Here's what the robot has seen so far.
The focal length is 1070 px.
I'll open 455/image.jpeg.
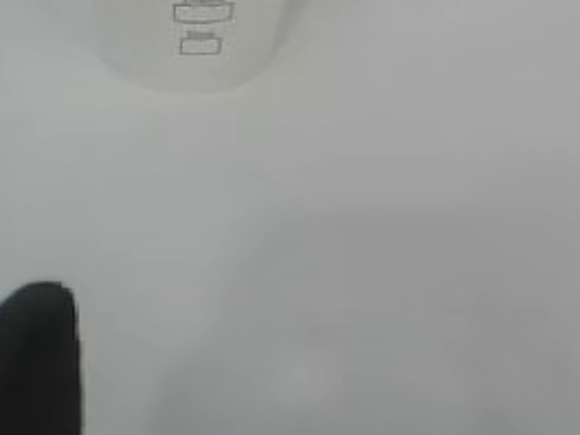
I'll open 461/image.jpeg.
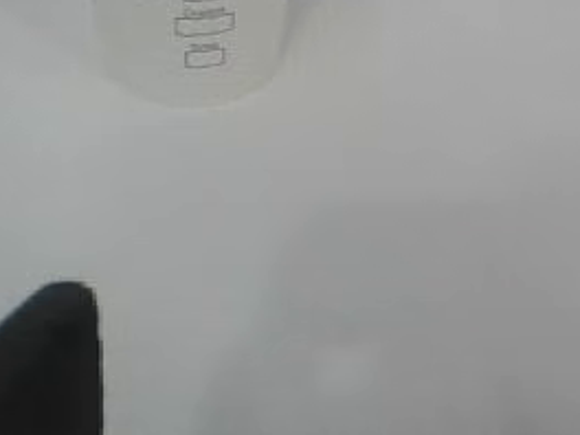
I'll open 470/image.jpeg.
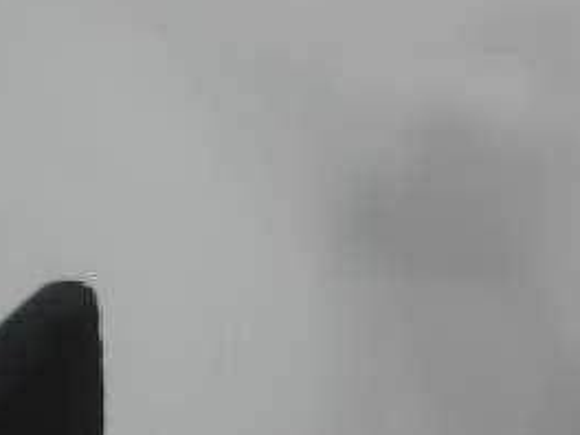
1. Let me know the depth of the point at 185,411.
12.6in.
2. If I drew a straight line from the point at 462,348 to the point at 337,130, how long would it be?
3.5in.
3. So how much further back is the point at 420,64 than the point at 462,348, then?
2.2in.
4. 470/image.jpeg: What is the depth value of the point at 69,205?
13.9in.
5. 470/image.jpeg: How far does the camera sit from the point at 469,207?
14.2in.
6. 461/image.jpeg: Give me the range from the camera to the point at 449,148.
13.1in.
